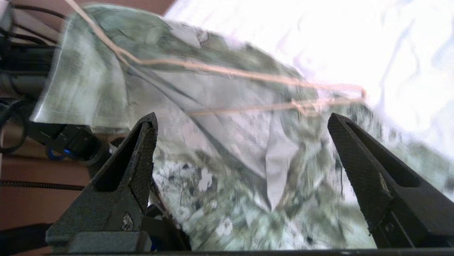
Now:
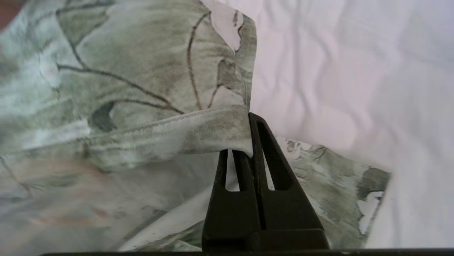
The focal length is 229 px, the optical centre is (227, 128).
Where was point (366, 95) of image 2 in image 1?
[434, 110]
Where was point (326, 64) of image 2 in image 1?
[414, 80]
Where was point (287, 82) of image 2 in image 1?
[375, 81]
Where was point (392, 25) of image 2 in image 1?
out of view
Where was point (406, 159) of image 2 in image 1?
[440, 160]
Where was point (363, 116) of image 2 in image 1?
[424, 123]
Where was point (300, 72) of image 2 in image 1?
[390, 77]
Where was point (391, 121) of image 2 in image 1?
[442, 133]
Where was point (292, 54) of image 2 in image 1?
[389, 63]
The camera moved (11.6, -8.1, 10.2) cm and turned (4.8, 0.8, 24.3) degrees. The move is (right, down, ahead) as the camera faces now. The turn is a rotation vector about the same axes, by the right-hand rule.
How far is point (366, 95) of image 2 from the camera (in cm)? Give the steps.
Match in image 1: (434, 110)
Lens distortion: small
Corrected for the turn = (434, 110) rotated by (-4.8, -0.8, -24.3) degrees = (404, 48)
Parallax in y = 48 − 95 = -47 px
Pixels from centre = 48 − 128 = -80 px
Depth = (focal length × move down − pixels from centre × move ahead) ÷ parallax = (229 × (-8.1) − (-80) × 10.2) ÷ (-47) = (-1854.9 − (-816)) ÷ (-47) = -1038.9 ÷ (-47) = 22.1 cm
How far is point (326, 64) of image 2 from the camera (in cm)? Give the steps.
Match in image 1: (414, 80)
Lens distortion: small
Corrected for the turn = (414, 80) rotated by (-4.8, -0.8, -24.3) degrees = (373, 31)
Parallax in x = 373 − 326 = 47 px
Pixels from centre = 373 − 227 = 146 px
Depth = (focal length × move right − pixels from centre × move ahead) ÷ parallax = (229 × 11.6 − 146 × 10.2) ÷ 47 = (2656.4 − 1489.2) ÷ 47 = 1167.2 ÷ 47 = 24.8 cm
